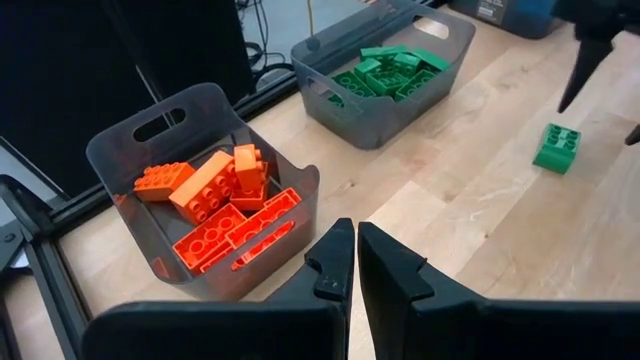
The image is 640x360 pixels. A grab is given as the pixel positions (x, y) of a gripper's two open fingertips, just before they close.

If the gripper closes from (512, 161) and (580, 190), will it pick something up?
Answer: No

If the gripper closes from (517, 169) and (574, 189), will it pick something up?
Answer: No

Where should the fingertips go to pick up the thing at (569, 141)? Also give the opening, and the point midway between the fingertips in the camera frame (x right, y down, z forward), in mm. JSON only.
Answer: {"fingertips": [[528, 142], [581, 160]], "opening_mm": 53, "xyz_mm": [252, -36, 349]}

